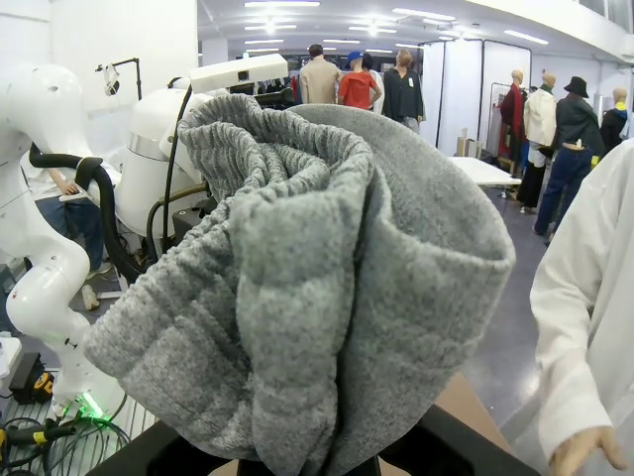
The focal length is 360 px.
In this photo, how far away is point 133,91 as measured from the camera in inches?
84.75

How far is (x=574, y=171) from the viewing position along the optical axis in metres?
2.596

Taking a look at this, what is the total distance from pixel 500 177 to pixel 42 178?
322.7cm

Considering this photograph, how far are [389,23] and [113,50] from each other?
4604 mm

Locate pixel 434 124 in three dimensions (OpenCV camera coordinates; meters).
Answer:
(2.086, -2.221, 5.951)

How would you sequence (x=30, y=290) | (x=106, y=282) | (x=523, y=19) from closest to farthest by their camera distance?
(x=30, y=290) → (x=106, y=282) → (x=523, y=19)

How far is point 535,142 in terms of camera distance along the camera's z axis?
330.8 centimetres

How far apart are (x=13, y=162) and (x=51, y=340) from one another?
0.355 meters

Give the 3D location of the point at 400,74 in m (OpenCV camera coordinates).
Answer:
(1.045, -2.189, 4.092)

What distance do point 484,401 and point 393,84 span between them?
381.7 cm

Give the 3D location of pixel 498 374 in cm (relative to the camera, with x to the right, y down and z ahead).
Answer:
(96.7, 67.1, 167.4)

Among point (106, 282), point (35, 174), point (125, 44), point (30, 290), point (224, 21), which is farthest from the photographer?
point (224, 21)

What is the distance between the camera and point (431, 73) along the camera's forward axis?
5657 millimetres

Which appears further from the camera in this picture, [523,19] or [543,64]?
[543,64]

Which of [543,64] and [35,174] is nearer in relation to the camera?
[35,174]

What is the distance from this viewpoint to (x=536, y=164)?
343.8cm

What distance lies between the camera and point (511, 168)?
4.071 metres

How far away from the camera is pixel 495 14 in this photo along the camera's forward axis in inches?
146.51

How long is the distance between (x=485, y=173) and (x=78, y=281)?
85.37 inches

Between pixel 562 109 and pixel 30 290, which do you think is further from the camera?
pixel 562 109

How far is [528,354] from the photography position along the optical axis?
5.805ft

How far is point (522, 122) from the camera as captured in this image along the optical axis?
3676mm

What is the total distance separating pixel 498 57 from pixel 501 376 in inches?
186.20
